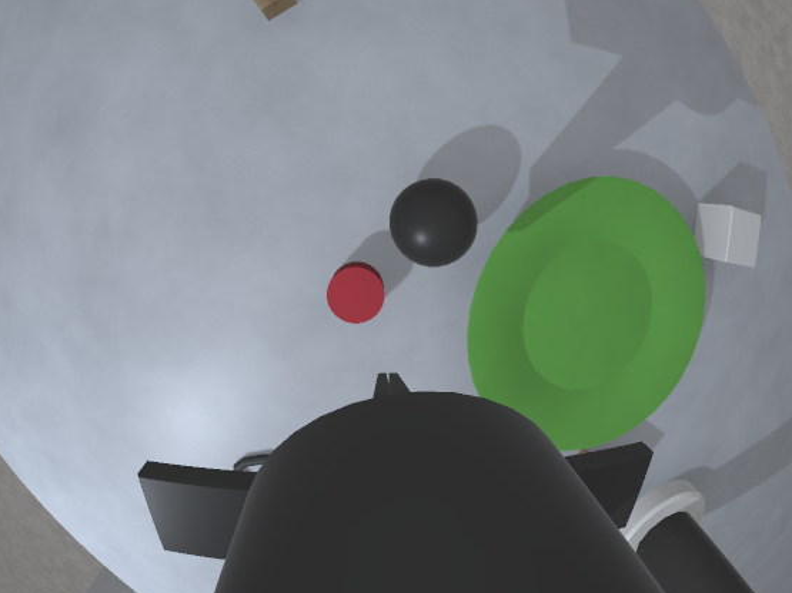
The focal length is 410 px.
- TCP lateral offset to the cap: Left 11 mm.
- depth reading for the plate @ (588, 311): 202 mm.
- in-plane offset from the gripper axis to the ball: Right 20 mm and up 54 mm.
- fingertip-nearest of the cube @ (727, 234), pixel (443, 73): Pixel (443, 73).
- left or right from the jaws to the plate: Right.
